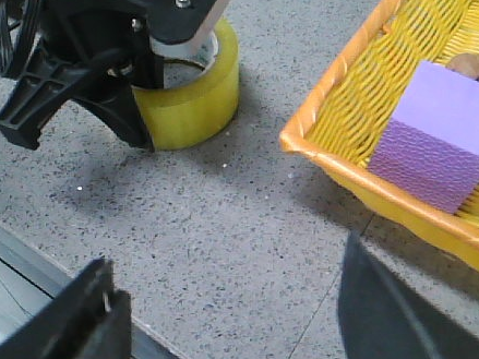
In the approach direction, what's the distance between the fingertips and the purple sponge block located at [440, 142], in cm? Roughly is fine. about 19 cm
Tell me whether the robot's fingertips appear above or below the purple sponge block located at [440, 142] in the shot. below
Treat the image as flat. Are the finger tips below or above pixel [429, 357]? above
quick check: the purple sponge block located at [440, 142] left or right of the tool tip right
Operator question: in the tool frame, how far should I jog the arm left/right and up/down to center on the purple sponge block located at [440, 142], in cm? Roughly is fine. right 12 cm / down 3 cm
